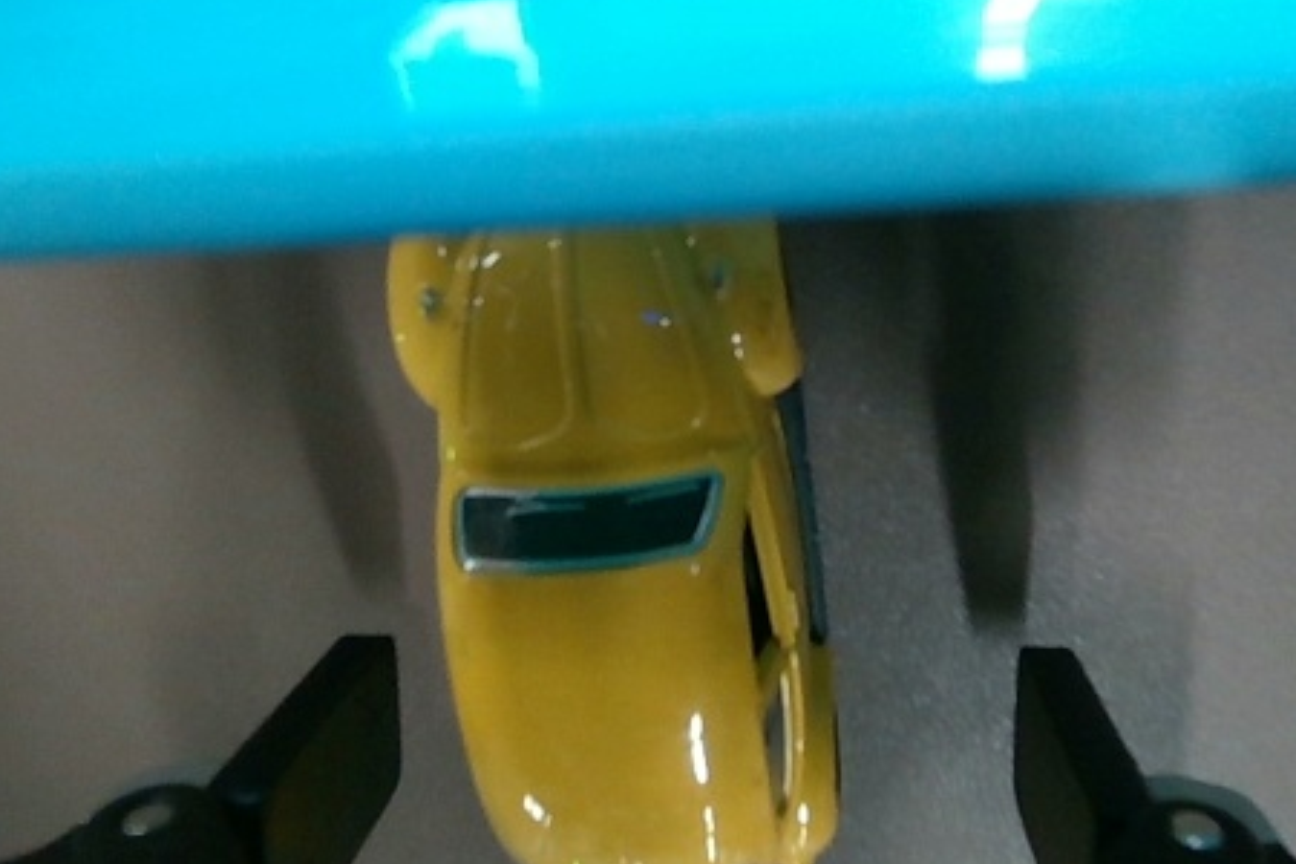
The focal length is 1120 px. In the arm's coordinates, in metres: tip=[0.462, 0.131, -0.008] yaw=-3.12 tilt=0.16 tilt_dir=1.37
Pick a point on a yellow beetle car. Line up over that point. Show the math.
Yellow beetle car: pixel (632, 594)
Where the gripper would land: (708, 713)
Offset right in the image ≈ -0.004 m
Offset up in the image ≈ 0.038 m
Image right, in the arm's axes = (cos(yaw), sin(yaw)) = (cos(-3.12), sin(-3.12)) = (-1.000, -0.022)
Image up, in the arm's axes = (-sin(yaw), cos(yaw)) = (0.022, -1.000)
Move = offset right × image right + offset up × image up = -0.004 × (-1.000, -0.022) + 0.038 × (0.022, -1.000) = (0.005, -0.038) m
Target = tip + move = (0.462, 0.131) + (0.005, -0.038) = (0.467, 0.093) m
Distance to move = √(0.005² + (-0.038)²) = 0.038 m
Lined up before the move (within 0.02 m)? 0.038 ≥ 0.02, so no
